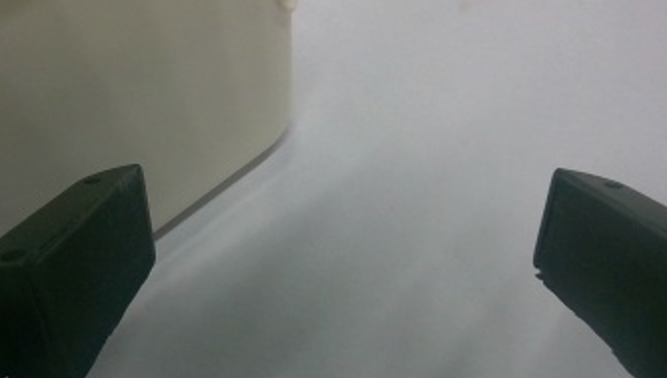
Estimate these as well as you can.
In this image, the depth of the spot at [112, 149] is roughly ten centimetres.
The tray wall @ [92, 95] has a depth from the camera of nine centimetres.
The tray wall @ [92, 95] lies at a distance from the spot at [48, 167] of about two centimetres.
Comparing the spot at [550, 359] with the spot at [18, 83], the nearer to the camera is the spot at [18, 83].
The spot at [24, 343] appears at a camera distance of six centimetres.
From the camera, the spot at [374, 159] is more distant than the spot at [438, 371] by four centimetres.
